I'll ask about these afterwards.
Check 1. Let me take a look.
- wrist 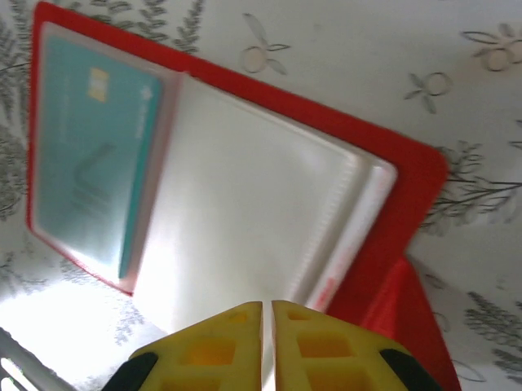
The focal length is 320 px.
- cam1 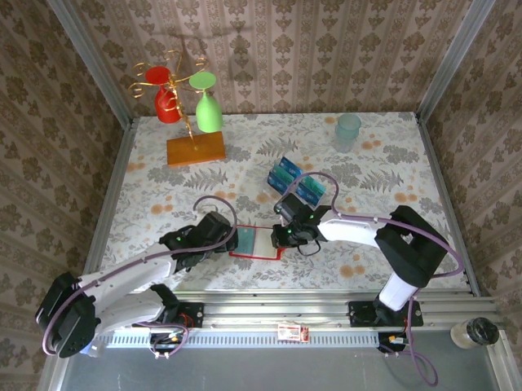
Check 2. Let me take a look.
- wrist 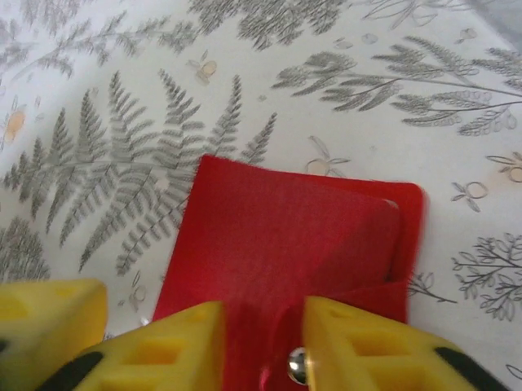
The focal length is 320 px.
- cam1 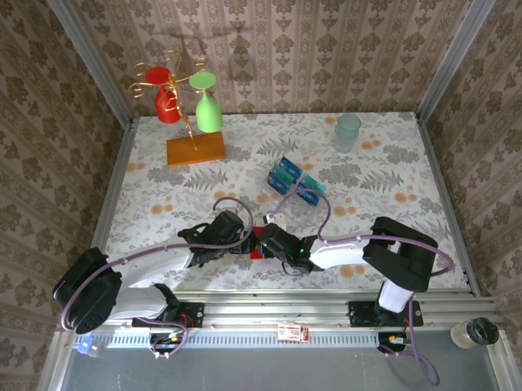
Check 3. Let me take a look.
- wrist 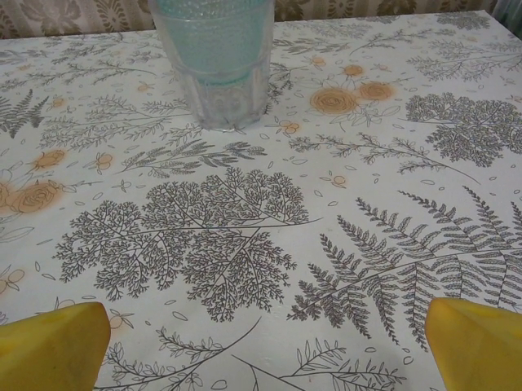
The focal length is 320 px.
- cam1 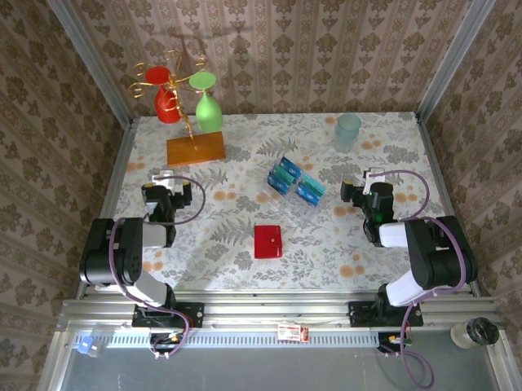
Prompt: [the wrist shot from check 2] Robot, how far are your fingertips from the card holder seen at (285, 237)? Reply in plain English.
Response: Distance from the fingertips to the card holder seen at (285, 237): 2.6 centimeters.

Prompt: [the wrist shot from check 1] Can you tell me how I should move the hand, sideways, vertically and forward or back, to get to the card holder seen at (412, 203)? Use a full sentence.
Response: The hand-frame displacement from the fingertips to the card holder seen at (412, 203) is 3.9 centimeters to the right, 3.4 centimeters up and 0.6 centimeters forward.

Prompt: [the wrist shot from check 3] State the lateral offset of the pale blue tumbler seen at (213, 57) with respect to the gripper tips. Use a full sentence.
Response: The lateral offset of the pale blue tumbler seen at (213, 57) from the gripper fingertips is 3.3 centimeters to the left.

